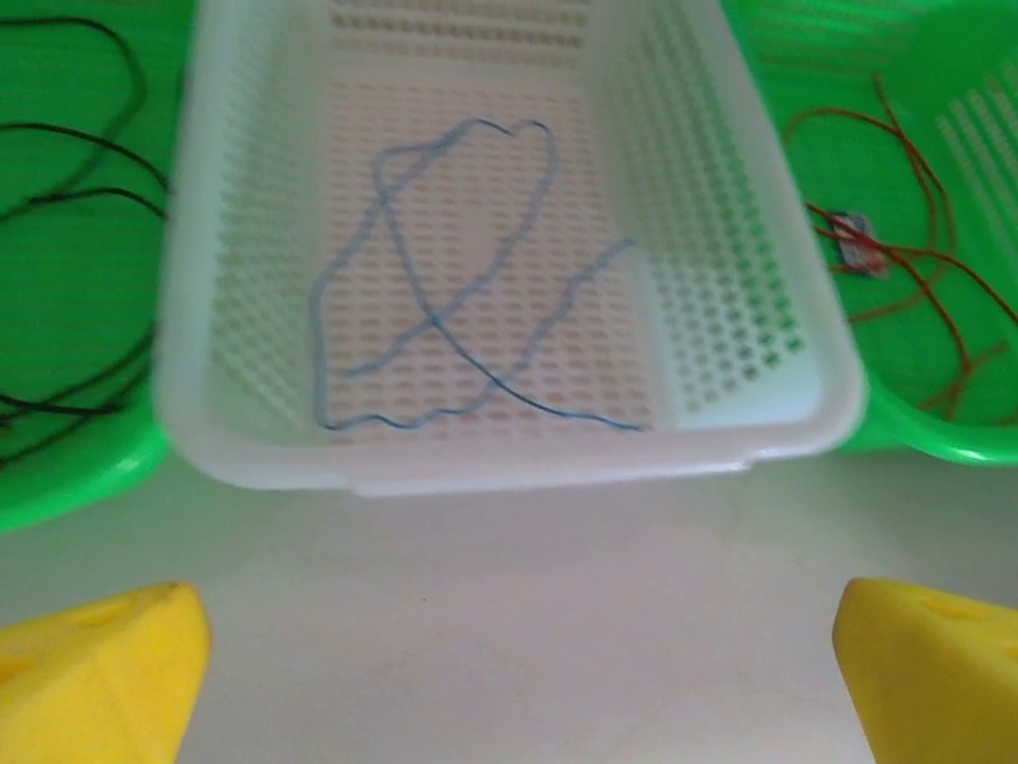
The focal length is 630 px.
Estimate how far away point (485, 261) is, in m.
0.365
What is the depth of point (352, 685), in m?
0.265
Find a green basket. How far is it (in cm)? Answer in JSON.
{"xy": [945, 54], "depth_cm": 47.2}
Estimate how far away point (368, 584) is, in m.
0.283
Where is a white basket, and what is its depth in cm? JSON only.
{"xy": [708, 341], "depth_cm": 32.3}
